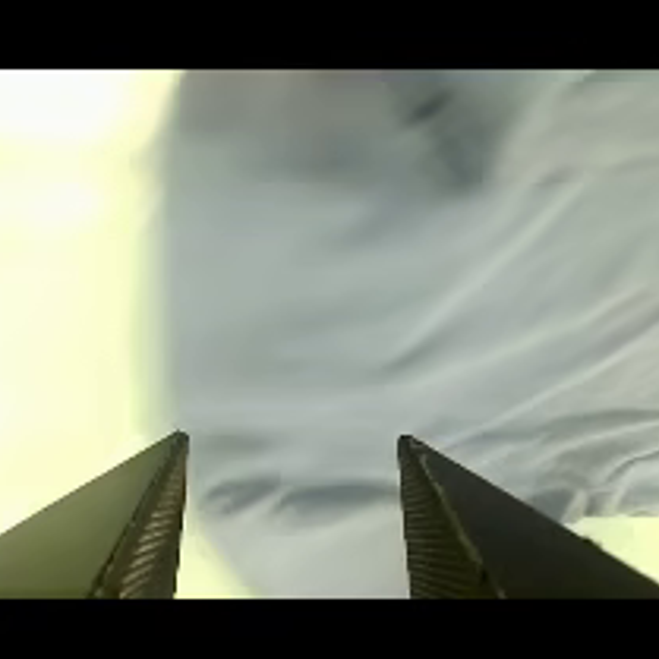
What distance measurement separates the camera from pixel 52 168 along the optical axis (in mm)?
174

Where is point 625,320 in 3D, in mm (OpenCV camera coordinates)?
(118, -4, 306)

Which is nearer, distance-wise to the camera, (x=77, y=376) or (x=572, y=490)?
(x=77, y=376)

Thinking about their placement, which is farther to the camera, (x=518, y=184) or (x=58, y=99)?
(x=518, y=184)

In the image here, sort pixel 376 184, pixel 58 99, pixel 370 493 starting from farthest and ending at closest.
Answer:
pixel 370 493 > pixel 376 184 > pixel 58 99

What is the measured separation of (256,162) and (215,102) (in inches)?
0.81

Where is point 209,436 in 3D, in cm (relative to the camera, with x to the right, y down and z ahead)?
(-4.0, 3.6, 25.2)

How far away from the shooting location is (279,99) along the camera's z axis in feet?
0.610

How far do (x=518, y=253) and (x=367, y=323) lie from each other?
5.7 centimetres

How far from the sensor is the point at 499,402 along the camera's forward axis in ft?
1.005

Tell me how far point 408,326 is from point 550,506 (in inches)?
6.89

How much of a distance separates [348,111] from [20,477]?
147mm

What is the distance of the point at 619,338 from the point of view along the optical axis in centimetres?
31.2

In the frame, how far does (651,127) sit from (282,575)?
0.225m

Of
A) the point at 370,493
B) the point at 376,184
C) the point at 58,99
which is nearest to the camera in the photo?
the point at 58,99

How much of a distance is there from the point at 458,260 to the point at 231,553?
14.8cm

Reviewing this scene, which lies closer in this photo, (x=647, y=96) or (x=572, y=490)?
(x=647, y=96)

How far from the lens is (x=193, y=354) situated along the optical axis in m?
0.227

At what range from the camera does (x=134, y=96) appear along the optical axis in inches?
6.73

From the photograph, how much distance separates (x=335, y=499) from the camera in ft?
1.004

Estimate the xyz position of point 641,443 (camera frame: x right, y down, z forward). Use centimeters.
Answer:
(15.3, 5.6, 37.6)

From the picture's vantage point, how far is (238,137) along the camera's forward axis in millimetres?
189

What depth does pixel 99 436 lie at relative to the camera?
23.3 centimetres
